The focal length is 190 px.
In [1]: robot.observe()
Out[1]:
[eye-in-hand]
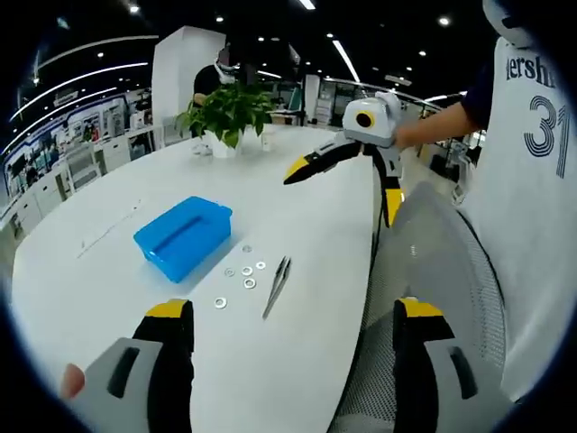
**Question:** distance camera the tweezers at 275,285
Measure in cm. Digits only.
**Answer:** 27.9

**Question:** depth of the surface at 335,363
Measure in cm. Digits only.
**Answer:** 18.1

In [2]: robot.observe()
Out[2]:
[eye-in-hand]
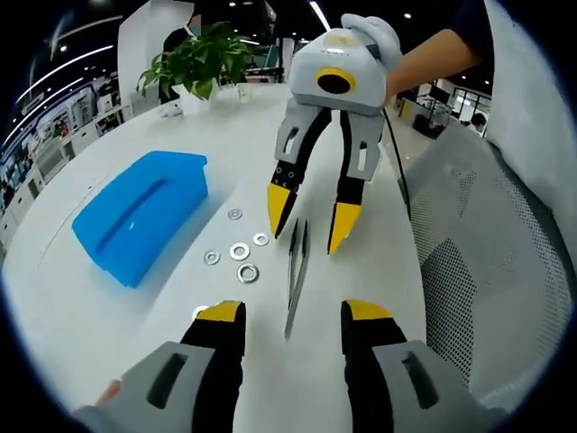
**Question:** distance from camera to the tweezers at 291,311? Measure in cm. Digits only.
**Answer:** 14.0

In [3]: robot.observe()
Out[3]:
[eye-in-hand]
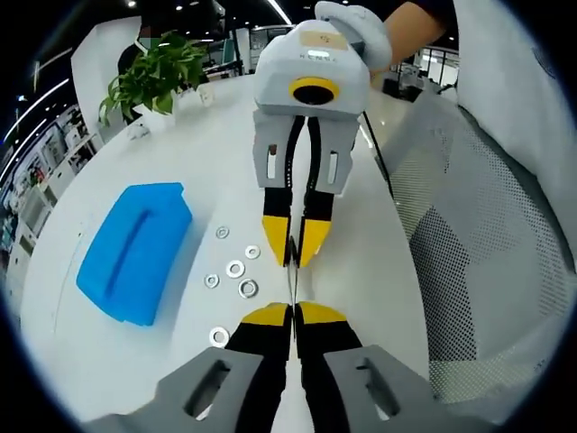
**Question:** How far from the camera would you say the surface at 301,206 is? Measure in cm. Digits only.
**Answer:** 23.9

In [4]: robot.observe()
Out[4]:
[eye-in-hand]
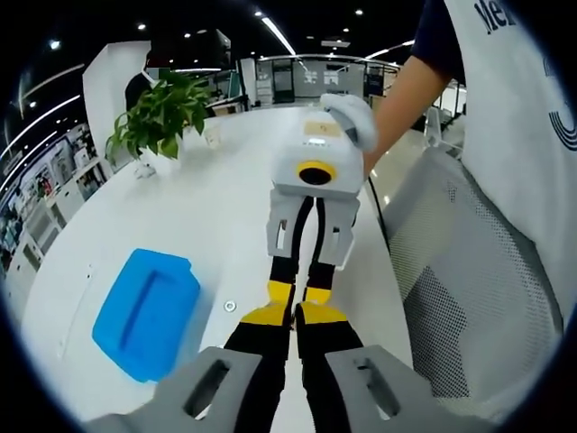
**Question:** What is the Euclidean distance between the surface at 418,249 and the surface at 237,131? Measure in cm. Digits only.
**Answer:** 94.0

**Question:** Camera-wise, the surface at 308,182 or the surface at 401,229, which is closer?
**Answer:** surface at 308,182

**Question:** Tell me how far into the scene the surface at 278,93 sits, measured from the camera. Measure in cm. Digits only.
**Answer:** 525.0

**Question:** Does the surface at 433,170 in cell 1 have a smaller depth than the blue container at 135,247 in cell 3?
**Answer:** nope

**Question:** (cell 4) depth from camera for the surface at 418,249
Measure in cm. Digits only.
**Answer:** 24.3

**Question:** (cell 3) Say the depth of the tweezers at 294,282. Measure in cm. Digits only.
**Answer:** 17.5

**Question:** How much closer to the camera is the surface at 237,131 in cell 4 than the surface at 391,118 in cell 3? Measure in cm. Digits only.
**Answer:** 158.5

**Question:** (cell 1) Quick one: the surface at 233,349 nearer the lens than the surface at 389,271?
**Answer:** yep

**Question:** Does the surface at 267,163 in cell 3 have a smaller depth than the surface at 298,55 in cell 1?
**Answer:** yep

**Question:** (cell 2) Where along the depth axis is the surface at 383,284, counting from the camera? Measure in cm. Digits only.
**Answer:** 16.2

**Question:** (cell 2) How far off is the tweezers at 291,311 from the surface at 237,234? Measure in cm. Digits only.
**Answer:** 9.7

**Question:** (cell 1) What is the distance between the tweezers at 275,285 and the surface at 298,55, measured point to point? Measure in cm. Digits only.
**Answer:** 212.8

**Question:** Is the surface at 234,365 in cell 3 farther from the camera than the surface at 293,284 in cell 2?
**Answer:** nope

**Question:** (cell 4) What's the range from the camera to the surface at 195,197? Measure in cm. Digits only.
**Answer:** 41.7

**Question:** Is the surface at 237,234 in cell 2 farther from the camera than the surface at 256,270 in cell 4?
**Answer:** nope

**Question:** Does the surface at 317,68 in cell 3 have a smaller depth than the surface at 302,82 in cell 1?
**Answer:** yep

